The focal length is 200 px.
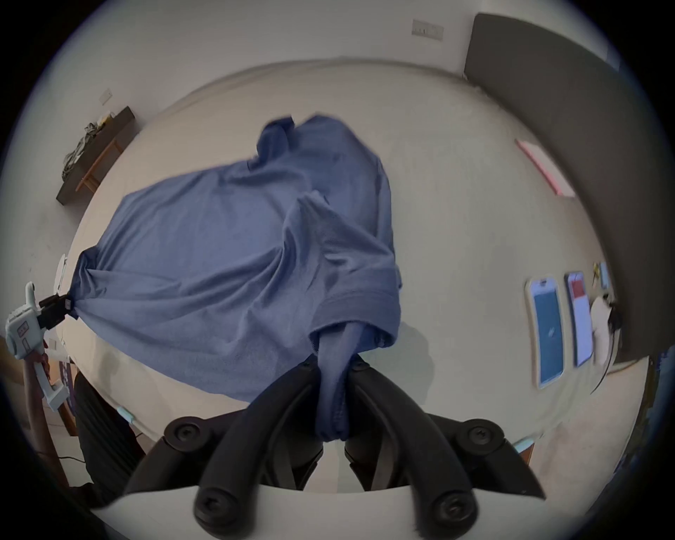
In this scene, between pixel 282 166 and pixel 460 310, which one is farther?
pixel 282 166

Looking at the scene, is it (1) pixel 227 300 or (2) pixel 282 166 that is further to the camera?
(2) pixel 282 166

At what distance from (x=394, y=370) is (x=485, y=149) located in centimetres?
46.8

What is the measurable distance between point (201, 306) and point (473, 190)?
1.390 feet

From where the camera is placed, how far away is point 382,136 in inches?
12.13

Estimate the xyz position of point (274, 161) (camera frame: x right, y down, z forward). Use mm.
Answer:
(-98, -169, 272)

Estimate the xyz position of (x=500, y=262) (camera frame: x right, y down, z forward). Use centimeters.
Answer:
(21.8, -1.1, 20.8)

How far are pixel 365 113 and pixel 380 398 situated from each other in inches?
19.27

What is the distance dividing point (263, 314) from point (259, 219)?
0.124m

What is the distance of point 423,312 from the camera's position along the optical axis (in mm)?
193

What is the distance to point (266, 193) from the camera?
255 mm

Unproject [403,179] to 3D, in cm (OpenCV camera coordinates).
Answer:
(9.6, -13.3, 26.3)

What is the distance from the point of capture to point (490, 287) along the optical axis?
19.7 cm

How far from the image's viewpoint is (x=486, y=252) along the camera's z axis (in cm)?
21.5

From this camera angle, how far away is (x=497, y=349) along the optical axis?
0.169 metres

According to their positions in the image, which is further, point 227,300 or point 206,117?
point 206,117

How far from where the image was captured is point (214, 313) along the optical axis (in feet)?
0.663

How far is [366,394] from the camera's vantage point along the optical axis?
69 mm

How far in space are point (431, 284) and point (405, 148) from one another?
0.809ft

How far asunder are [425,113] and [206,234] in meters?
0.531

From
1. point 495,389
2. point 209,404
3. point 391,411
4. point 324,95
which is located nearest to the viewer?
point 391,411

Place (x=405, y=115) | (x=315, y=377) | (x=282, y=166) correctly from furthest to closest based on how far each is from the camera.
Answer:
(x=405, y=115), (x=282, y=166), (x=315, y=377)

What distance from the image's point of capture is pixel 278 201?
24.7 centimetres
